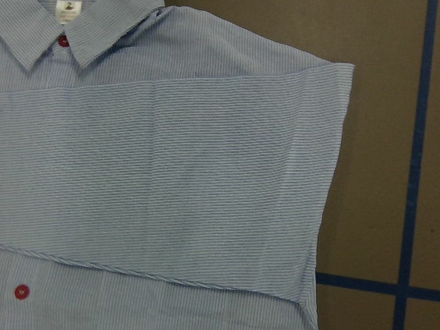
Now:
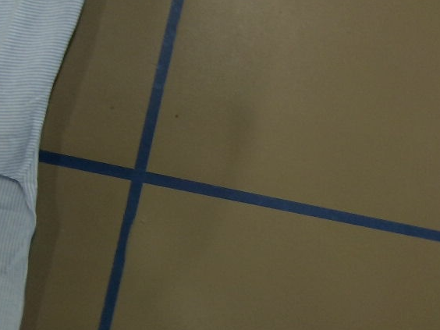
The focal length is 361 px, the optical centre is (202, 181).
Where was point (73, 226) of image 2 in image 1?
out of view
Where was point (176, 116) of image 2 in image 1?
[431, 231]
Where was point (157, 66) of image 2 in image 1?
[408, 186]
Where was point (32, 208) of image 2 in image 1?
[316, 329]
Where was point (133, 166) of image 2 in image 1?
[396, 281]
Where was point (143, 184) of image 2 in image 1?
[407, 298]
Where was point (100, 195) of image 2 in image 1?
[370, 311]
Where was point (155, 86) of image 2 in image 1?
[409, 205]
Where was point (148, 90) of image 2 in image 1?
[403, 209]
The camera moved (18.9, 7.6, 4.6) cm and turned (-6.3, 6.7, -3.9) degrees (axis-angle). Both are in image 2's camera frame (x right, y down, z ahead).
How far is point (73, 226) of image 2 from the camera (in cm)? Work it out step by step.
Match in image 1: out of view, so can't triangulate
Estimated depth ≈ 30.0 cm
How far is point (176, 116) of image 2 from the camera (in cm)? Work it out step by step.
Match in image 1: (431, 231)
Lens distortion: small
With the camera's turn undone = (431, 231) rotated by (6.3, -6.7, 3.9) degrees = (371, 202)
Shift in x = 371 − 176 = 195 px
Pixels from centre = 371 − 202 = 169 px
Depth = (focal length × move right − pixels from centre × move ahead) / shift = (361 × 18.9 − 169 × 4.6) / 195 = (6822.9 − 777.4) / 195 = 6045.5 / 195 = 31.0 cm
